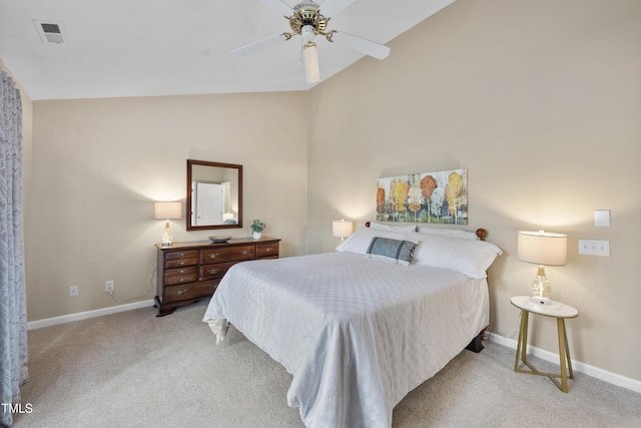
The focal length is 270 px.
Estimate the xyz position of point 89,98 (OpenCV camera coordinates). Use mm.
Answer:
(-2618, -1306, 3090)

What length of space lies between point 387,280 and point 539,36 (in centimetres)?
245

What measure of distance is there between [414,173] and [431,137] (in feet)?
1.45

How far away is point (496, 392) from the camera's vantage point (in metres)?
1.89

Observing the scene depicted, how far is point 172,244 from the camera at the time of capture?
3479mm

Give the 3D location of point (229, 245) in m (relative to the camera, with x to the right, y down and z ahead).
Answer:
(-1.20, 0.41, 3.60)

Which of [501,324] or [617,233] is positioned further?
[501,324]

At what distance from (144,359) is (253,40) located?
121 inches

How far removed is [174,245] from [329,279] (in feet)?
7.61

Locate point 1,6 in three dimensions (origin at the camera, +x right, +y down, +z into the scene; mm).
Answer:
(-1802, -1171, 1539)

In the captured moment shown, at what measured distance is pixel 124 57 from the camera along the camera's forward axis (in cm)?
238

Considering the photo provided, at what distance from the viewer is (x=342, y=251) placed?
11.0 ft

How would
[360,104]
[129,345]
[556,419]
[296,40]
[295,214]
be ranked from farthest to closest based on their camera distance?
[295,214], [360,104], [296,40], [129,345], [556,419]

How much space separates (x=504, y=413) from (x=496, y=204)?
1697 mm

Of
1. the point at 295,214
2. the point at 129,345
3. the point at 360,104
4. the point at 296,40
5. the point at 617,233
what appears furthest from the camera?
the point at 295,214

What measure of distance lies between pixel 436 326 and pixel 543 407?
818 mm

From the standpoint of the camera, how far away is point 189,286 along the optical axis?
3312 millimetres

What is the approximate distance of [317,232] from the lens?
4.70 meters

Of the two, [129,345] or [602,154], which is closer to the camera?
[602,154]

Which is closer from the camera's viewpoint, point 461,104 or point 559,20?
point 559,20

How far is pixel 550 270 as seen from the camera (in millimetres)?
2295

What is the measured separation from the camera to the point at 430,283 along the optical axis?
200 centimetres

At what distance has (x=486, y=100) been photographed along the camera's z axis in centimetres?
266
